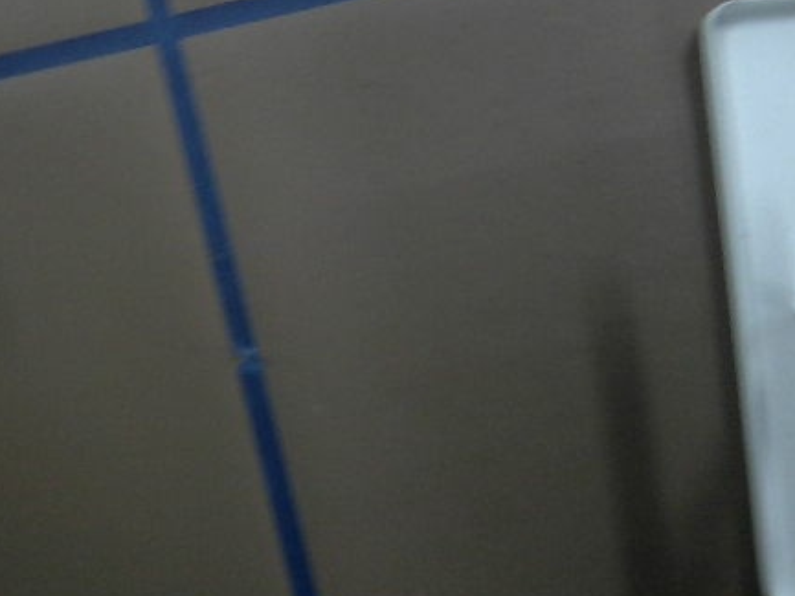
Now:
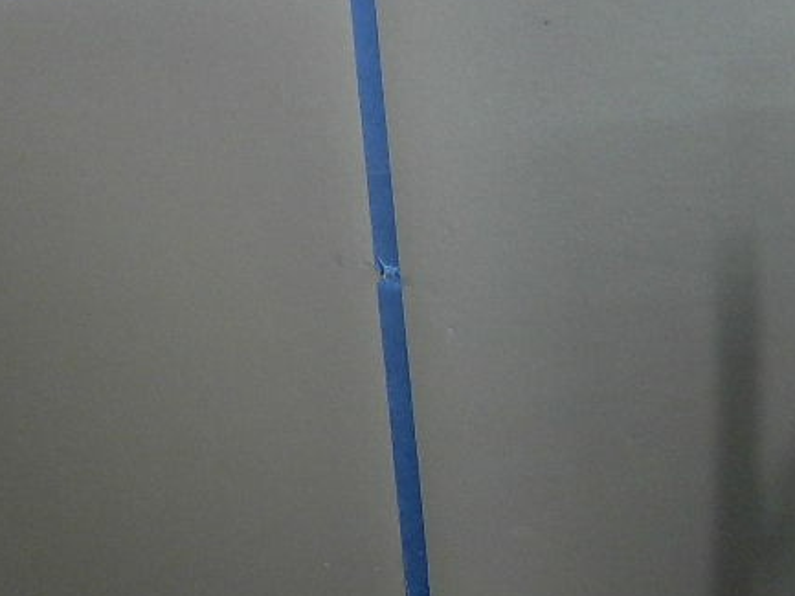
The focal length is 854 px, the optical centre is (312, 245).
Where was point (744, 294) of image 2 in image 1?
[617, 335]
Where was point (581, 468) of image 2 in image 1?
[468, 536]
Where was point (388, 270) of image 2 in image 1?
[246, 353]
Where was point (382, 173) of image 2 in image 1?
[223, 259]
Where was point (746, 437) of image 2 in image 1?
[641, 485]
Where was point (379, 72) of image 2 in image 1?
[206, 159]
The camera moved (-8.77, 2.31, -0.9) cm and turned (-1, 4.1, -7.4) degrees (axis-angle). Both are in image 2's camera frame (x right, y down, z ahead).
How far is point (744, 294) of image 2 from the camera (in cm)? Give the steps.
Same point in image 1: (617, 335)
Lens distortion: small
Without the rotation = (617, 335) rotated by (1, -4.1, 7.4) degrees = (537, 352)
Disparity in x = 537 - 744 = -207 px
Pixels from centre = 537 - 312 = 225 px
Depth = (focal length * move right - pixels from centre * move ahead) / disparity = (854 * (-8.77) - 225 * (-0.9)) / (-207) = (-7489.58 - (-202.5)) / (-207) = -7287.08 / (-207) = 35.2 cm
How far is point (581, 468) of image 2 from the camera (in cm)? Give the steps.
Same point in image 1: (468, 536)
Lens distortion: small
Without the rotation = (468, 536) rotated by (1, -4.1, 7.4) degrees = (368, 530)
Disparity in x = 368 - 581 = -213 px
Pixels from centre = 368 - 312 = 56 px
Depth = (focal length * move right - pixels from centre * move ahead) / disparity = (854 * (-8.77) - 56 * (-0.9)) / (-213) = (-7489.58 - (-50.4)) / (-213) = -7439.18 / (-213) = 34.9 cm
